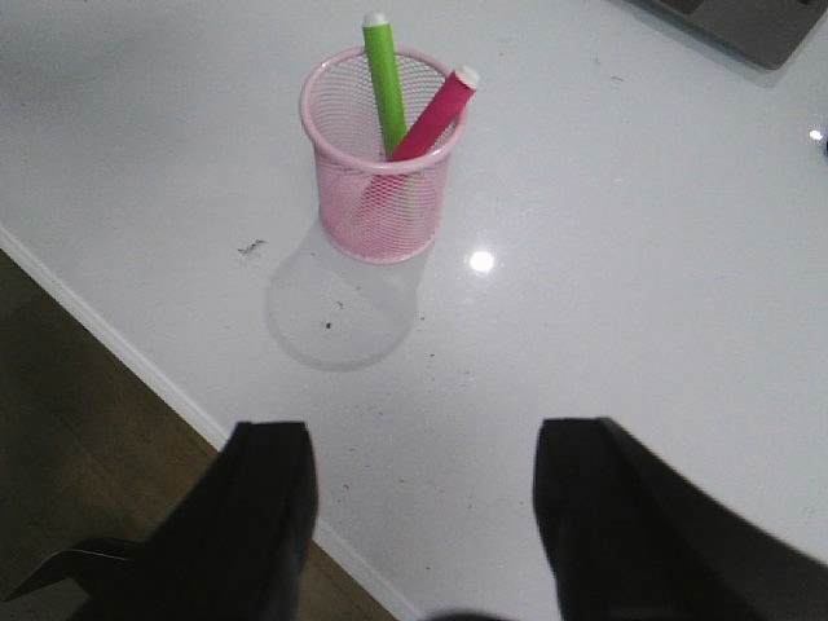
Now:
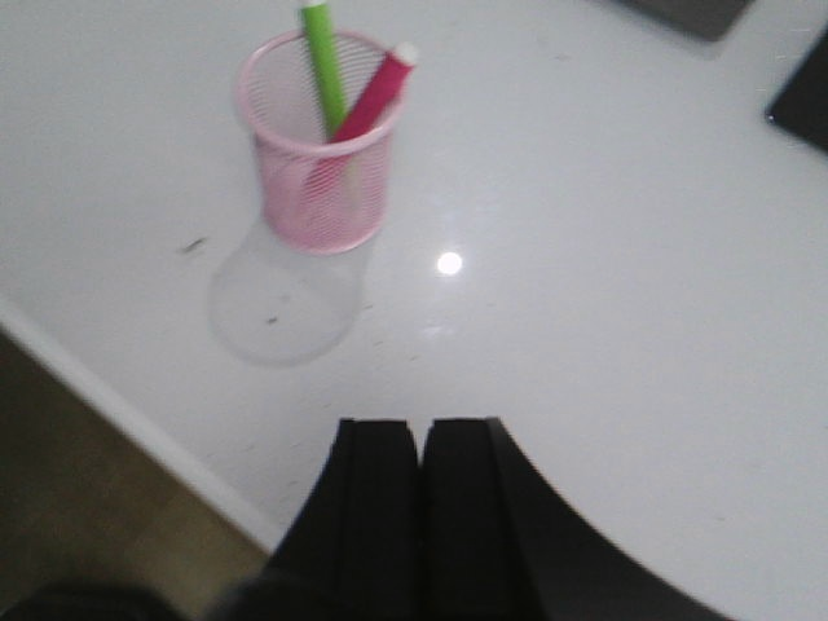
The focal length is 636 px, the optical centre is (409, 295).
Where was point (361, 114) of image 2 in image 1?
[421, 134]
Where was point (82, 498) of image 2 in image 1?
[121, 464]
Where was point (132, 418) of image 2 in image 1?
[193, 414]
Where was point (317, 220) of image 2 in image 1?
[374, 231]
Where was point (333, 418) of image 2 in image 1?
[381, 425]
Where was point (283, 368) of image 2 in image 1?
[336, 373]
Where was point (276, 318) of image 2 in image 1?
[331, 323]
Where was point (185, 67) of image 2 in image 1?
[248, 68]
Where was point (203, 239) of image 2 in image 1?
[262, 243]
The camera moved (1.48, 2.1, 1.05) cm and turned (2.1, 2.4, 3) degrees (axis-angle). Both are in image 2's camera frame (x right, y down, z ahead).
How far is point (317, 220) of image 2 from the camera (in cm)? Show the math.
In image 1: (374, 231)
Lens distortion: small
Corrected for the turn = (374, 231) rotated by (-2.1, -2.4, -3) degrees = (345, 257)
Parallax in y = 257 - 220 = 37 px
Pixels from centre = 257 - 295 = -38 px
Depth = (focal length * move down - pixels from centre * move ahead) / parallax = (636 * 2.1 - (-38) * 1.05) / 37 = (1335.6 - (-39.9)) / 37 = 1375.5 / 37 = 37.2 cm
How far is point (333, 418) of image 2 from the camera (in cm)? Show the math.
In image 1: (381, 425)
Lens distortion: small
Corrected for the turn = (381, 425) rotated by (-2.1, -2.4, -3) degrees = (361, 452)
Parallax in y = 452 - 418 = 34 px
Pixels from centre = 452 - 295 = 157 px
Depth = (focal length * move down - pixels from centre * move ahead) / parallax = (636 * 2.1 - 157 * 1.05) / 34 = (1335.6 - 164.85) / 34 = 1170.75 / 34 = 34.4 cm
